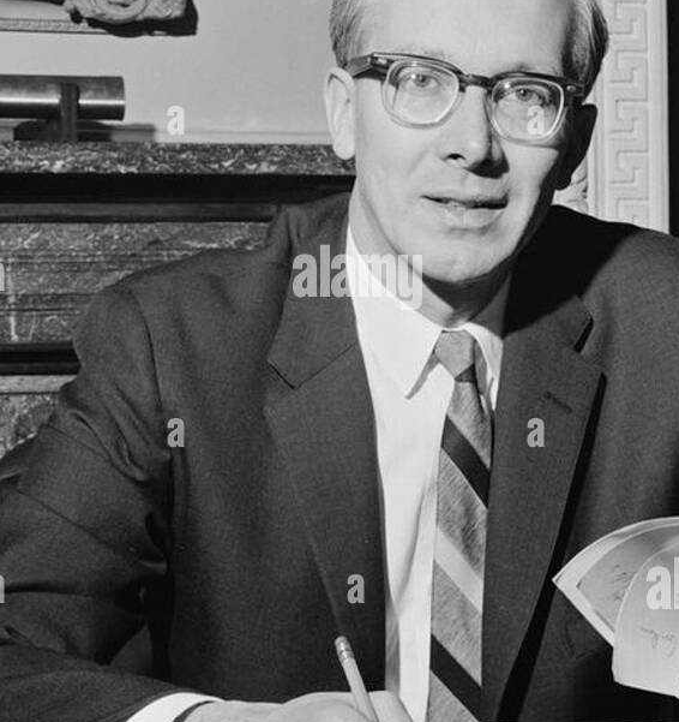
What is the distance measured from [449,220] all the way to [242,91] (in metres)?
1.76

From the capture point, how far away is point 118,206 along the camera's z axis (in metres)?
2.70

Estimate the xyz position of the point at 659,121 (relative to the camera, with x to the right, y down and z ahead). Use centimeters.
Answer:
(63, -47, 346)

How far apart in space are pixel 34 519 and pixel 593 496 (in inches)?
21.5

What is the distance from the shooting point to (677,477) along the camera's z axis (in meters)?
1.74

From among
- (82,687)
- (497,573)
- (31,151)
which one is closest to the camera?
(82,687)

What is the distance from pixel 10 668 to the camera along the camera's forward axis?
4.40ft

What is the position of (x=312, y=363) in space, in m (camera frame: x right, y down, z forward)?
(-0.03, 0.00, 1.70)

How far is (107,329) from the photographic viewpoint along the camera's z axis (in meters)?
1.73

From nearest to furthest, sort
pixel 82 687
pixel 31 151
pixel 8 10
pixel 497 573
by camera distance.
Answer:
pixel 82 687 → pixel 497 573 → pixel 31 151 → pixel 8 10

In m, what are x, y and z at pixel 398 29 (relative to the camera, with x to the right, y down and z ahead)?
(0.06, -0.32, 1.67)

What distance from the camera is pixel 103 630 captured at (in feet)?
4.98

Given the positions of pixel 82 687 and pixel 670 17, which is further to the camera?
pixel 670 17

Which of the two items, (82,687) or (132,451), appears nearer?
(82,687)

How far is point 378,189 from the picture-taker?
172cm

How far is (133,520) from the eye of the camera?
1.59 m

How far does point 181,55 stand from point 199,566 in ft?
6.11

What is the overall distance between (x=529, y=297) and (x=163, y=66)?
1.68 m

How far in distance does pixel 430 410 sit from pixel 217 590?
11.0 inches

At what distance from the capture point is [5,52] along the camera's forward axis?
323 cm

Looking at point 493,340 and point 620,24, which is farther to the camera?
point 620,24

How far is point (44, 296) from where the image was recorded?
2.65 metres

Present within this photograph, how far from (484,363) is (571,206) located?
1770 mm
